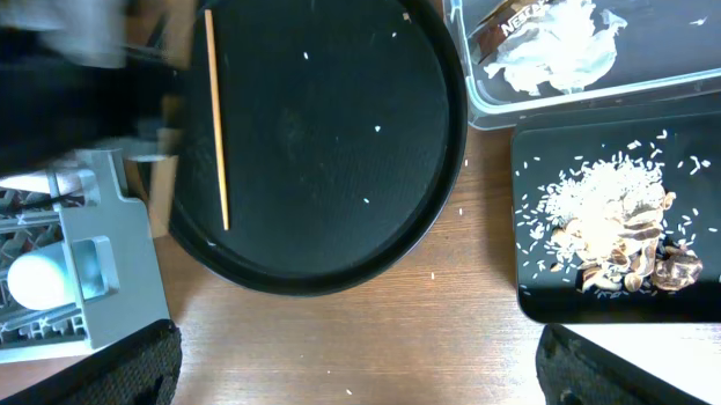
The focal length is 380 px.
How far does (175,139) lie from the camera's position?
17.13 inches

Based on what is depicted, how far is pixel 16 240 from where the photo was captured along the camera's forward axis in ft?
1.525

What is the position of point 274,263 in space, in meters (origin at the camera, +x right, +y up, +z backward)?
(-0.097, -0.069, -0.423)

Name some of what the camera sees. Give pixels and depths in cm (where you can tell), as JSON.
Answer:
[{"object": "tissue", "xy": [558, 54], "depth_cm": 32.3}, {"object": "pale cup", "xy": [42, 280], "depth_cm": 35.8}, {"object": "wrapper", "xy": [506, 24], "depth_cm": 32.4}, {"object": "clear tub", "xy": [684, 82]}, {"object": "black tray", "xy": [534, 285], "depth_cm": 37.2}]

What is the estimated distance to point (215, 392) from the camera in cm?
45.3

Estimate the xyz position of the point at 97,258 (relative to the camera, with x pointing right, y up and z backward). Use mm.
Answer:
(-278, -59, -391)

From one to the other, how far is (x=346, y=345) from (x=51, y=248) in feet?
1.050

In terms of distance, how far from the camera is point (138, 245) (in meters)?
0.431

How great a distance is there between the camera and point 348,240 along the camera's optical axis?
404 millimetres

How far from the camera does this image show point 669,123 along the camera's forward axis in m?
0.341

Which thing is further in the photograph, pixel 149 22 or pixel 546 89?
pixel 149 22

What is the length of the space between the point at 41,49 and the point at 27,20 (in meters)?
0.012

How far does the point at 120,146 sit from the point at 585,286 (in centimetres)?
40.2

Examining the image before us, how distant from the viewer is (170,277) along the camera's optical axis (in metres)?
0.453

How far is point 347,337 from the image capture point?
0.415m

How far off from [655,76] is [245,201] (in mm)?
419

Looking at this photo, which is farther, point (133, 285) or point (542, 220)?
point (133, 285)

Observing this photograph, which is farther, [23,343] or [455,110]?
[23,343]
